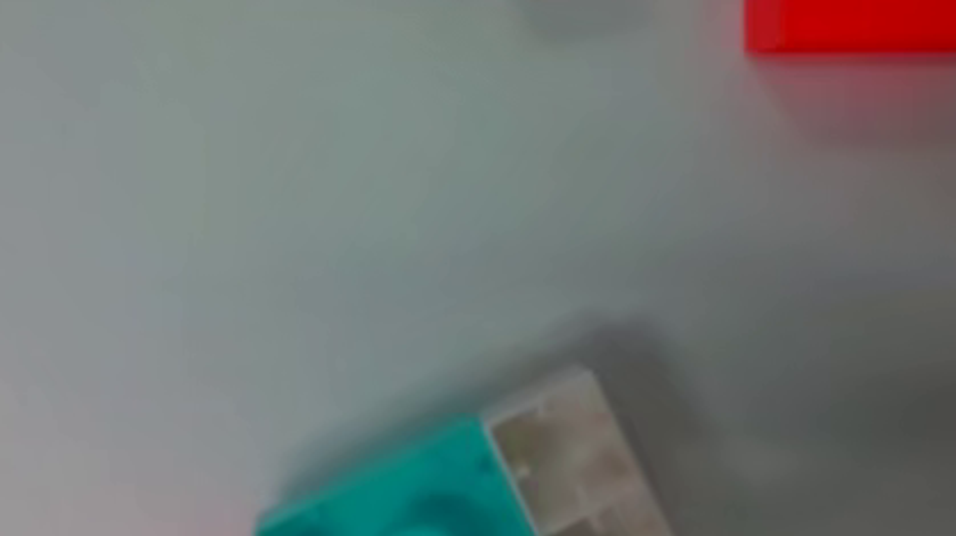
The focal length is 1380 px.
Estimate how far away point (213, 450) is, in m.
0.181
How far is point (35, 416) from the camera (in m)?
0.180
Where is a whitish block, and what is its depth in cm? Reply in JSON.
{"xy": [587, 496], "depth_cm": 17.7}
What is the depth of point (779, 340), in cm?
18.7
